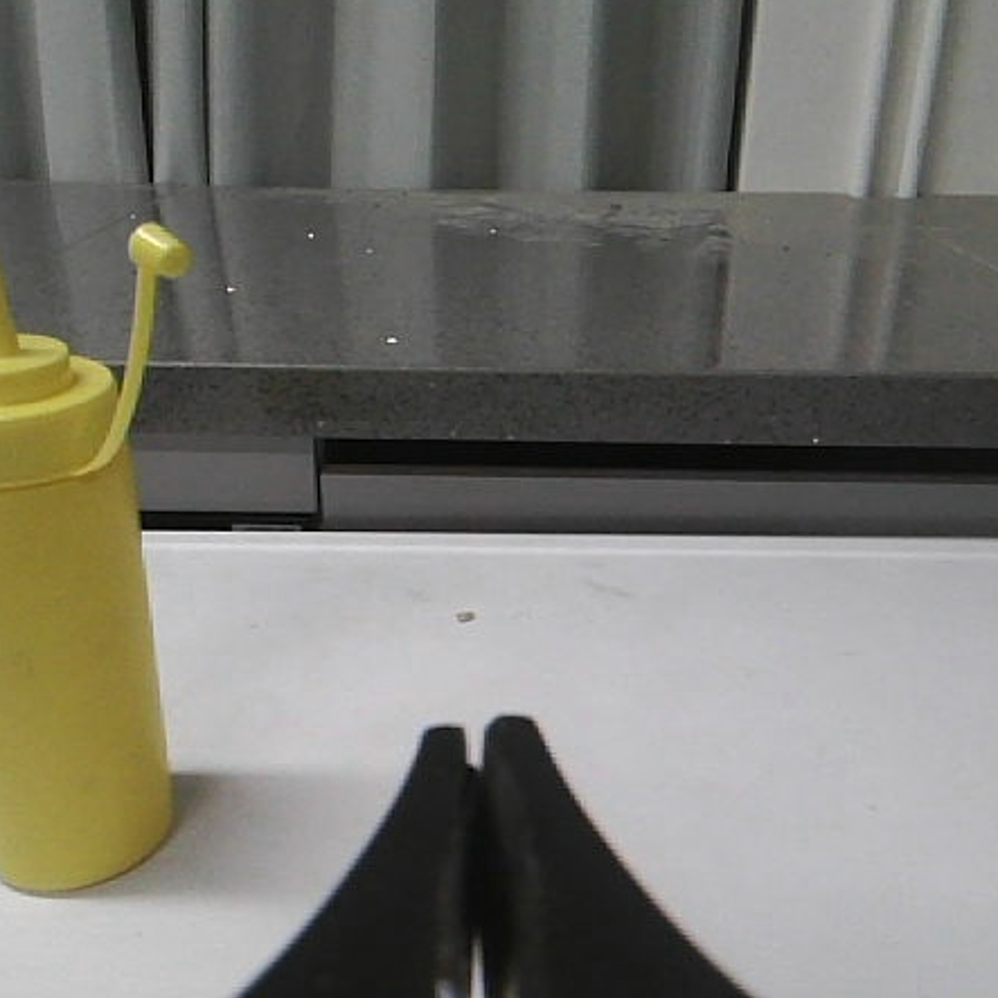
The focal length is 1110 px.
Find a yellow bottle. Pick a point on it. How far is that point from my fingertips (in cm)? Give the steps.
Where the fingertips would meet: at (505, 807), depth ≈ 11.7 cm
Yellow bottle: at (12, 429), depth ≈ 29.8 cm
Ahead = object depth − fingertip depth = 29.8 − 11.7 = 18.1 cm
Right of the fingertips ≈ -12.7 cm
Down from the fingertips ≈ -5.2 cm
Total distance = √(ahead² + right² + down²) = √(18.1² + (-12.7)² + (-5.2)²) = 22.7 cm
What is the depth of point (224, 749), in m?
0.434
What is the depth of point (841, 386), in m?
0.571
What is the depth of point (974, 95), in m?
1.134
